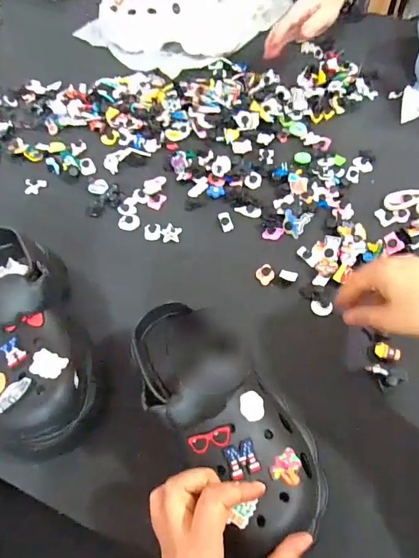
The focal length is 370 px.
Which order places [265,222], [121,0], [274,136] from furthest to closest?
[121,0], [274,136], [265,222]

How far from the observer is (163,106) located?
638 mm

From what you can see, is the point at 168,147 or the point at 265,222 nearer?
the point at 265,222

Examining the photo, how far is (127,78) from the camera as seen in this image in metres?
0.70

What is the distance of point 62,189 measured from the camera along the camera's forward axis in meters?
0.57

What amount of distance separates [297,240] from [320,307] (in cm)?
10.5

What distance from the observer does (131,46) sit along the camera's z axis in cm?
73.5

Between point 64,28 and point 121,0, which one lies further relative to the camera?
point 64,28

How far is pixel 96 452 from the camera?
37.2cm

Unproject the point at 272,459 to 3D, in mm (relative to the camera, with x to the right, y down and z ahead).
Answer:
(50, 144, 280)

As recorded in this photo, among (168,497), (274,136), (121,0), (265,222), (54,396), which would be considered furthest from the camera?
(121,0)

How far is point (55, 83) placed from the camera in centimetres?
71.7

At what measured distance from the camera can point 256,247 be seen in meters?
0.49

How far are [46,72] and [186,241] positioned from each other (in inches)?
18.93

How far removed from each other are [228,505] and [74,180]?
19.43 inches

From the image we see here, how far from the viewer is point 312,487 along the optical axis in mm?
279

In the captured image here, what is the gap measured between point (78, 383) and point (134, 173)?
336mm

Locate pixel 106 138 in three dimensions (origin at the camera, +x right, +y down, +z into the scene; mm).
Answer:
(-157, -217, 628)

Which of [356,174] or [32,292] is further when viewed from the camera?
[356,174]

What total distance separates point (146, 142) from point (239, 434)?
1.559 feet

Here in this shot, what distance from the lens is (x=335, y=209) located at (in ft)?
1.64

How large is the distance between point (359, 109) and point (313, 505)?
0.60 m

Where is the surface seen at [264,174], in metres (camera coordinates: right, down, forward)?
(0.082, -0.149, 0.552)
